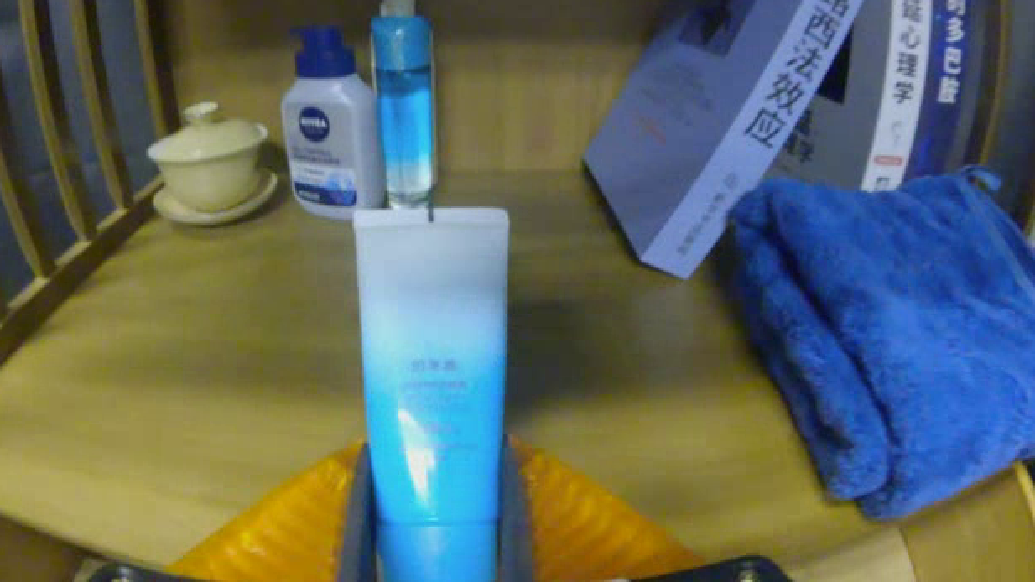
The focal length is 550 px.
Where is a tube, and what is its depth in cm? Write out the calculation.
Location: (428, 250)
Endpoints: (366, 403), (504, 398)
Size in the image = sqrt((504 - 366)^2 + (403 - 398)^2) = 138 px
Physical size: about 3.2 cm
Distance from the camera = focal length * physical size / size in the image = 550 * 3.2 / 138 = 12.8 cm
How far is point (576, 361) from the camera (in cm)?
21.6
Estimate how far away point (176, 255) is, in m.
0.310
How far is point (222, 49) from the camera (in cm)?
37.1
